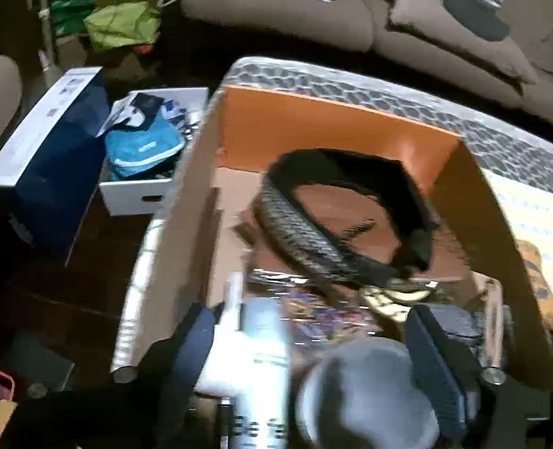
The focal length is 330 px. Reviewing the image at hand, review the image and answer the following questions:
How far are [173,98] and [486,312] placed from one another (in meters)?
0.96

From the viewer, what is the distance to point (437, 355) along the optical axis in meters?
0.08

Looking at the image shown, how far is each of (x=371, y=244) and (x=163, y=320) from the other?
0.529ft

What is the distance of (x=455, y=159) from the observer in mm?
293

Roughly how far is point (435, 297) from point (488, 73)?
1.02 metres

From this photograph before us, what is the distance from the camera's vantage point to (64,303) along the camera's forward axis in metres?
0.60

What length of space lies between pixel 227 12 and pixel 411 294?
36.74 inches

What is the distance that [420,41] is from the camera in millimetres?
836

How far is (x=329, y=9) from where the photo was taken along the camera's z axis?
2.742 ft

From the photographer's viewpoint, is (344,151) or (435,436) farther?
(344,151)

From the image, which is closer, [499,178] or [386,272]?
[386,272]

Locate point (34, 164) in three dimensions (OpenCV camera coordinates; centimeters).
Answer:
(-45.5, -10.9, 48.7)

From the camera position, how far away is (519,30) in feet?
3.54

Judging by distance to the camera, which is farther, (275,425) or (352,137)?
(352,137)

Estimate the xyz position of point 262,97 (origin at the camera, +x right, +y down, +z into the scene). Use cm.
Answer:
(-1.3, -10.9, 27.2)

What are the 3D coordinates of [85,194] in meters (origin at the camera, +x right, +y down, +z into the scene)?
(-0.481, -0.075, 0.728)

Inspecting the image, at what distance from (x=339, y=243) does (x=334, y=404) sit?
0.10 meters

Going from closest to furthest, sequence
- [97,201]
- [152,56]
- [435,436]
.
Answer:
[435,436]
[97,201]
[152,56]

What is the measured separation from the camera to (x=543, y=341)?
0.526 ft

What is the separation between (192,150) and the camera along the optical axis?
20.9 cm

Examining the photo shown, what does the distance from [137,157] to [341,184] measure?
0.55 m

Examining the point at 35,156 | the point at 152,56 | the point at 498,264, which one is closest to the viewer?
the point at 498,264

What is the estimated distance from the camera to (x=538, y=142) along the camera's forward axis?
55.8cm
